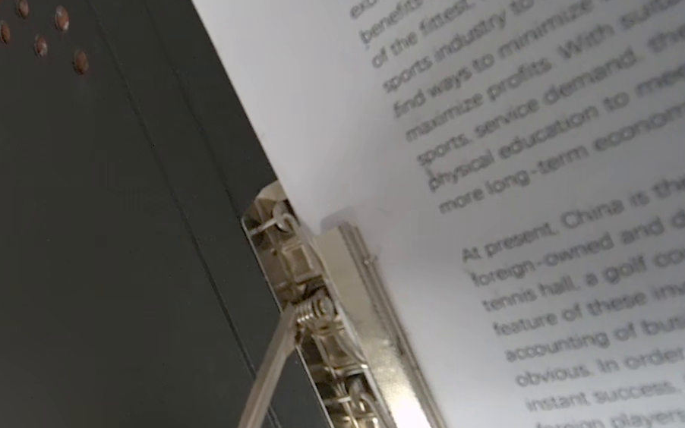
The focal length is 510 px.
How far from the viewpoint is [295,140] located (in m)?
0.134

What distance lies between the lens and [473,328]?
12.7 cm

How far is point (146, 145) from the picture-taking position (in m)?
0.153

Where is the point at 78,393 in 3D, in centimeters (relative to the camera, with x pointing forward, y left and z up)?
(20.0, 11.4, -7.4)

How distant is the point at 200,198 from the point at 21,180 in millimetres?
93

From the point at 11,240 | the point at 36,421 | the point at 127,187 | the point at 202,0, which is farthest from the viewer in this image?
the point at 36,421

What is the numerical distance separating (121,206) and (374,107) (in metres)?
0.092

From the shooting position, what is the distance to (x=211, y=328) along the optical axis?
159mm

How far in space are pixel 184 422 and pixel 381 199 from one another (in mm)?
108

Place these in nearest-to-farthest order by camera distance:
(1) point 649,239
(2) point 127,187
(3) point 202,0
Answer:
(1) point 649,239, (3) point 202,0, (2) point 127,187

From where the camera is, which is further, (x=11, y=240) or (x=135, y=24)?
(x=11, y=240)

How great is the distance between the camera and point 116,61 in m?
0.152

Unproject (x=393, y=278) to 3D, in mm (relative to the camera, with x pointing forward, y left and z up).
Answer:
(132, -11, -15)

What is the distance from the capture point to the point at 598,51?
10.9 centimetres

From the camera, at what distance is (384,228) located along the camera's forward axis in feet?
0.426

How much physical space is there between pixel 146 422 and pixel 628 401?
150mm

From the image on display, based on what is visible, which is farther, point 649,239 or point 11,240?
point 11,240

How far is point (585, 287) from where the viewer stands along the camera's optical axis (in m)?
0.117

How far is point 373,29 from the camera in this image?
0.121m

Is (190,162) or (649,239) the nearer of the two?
(649,239)

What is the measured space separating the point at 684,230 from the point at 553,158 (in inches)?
0.91

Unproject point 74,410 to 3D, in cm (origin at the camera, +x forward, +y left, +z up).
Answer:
(20.4, 11.9, -8.3)

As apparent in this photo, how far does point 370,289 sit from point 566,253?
0.041m
